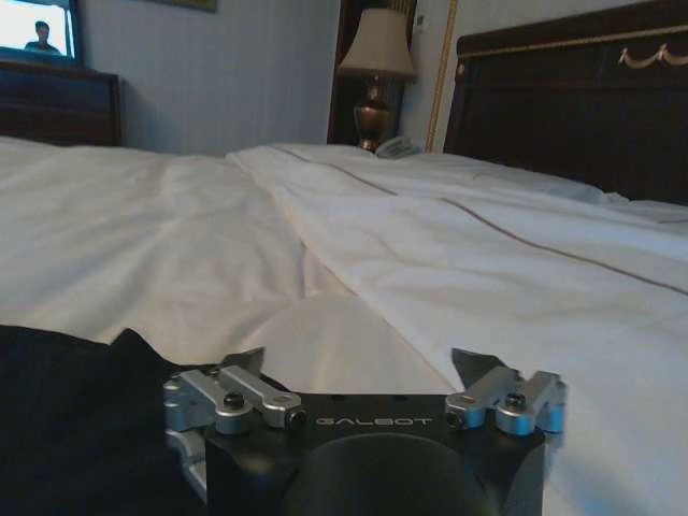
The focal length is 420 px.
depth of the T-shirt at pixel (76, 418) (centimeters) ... 24.5
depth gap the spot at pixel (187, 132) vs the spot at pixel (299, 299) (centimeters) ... 268.8
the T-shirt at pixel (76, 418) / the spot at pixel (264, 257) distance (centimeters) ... 33.0
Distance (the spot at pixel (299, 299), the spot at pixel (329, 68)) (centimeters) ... 330.8
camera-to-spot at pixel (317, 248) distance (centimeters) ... 63.2
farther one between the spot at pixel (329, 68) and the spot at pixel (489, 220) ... spot at pixel (329, 68)
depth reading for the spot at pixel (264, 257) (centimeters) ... 55.5
